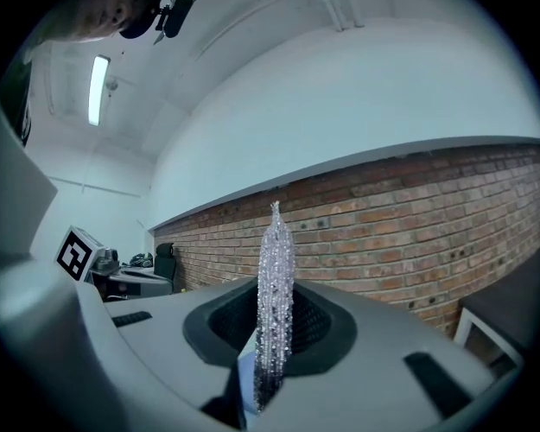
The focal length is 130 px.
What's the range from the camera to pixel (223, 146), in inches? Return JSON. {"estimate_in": 33.2}
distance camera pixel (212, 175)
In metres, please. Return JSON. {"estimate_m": 0.859}
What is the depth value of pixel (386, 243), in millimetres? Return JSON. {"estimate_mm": 419}
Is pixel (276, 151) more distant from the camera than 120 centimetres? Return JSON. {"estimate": false}
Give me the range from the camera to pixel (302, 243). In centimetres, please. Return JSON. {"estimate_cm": 61.4}
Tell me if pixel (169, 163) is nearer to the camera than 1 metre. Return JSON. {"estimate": false}
